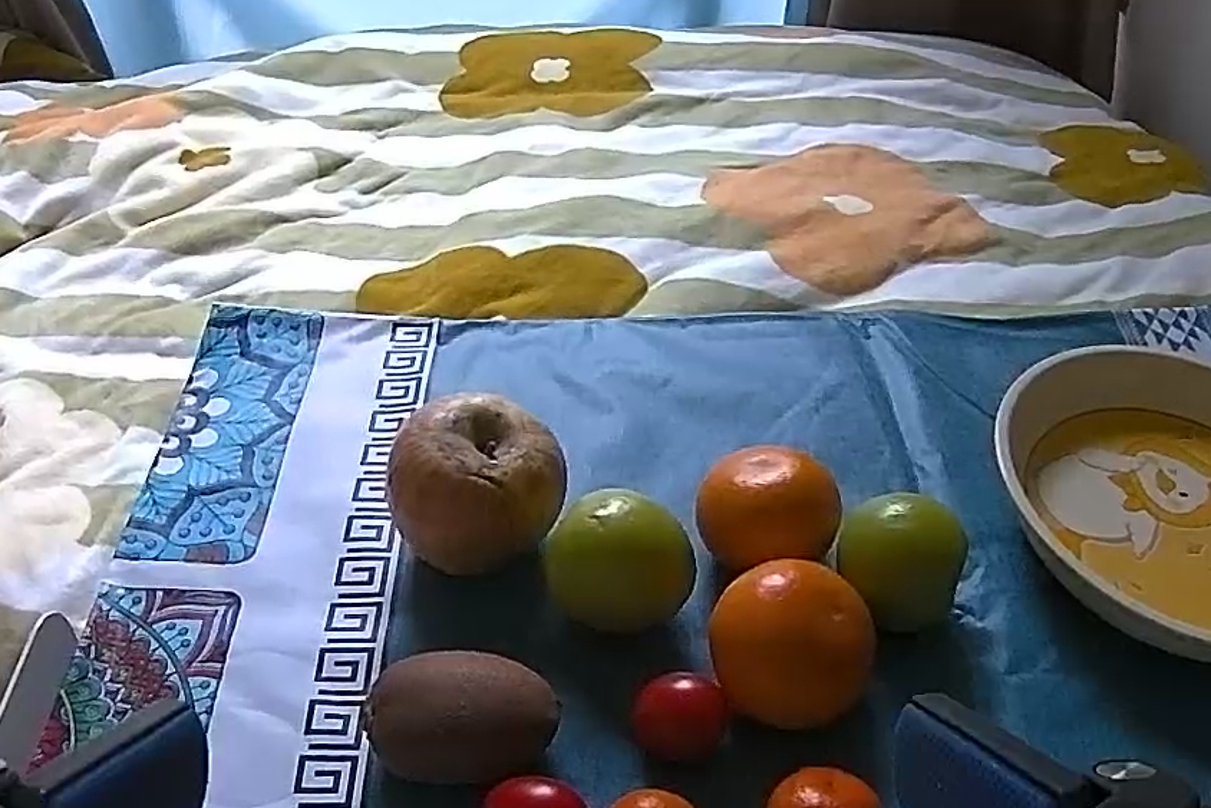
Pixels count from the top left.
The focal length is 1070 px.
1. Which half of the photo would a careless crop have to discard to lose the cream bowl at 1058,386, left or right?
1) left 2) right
2
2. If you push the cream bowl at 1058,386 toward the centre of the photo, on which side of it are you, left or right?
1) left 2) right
2
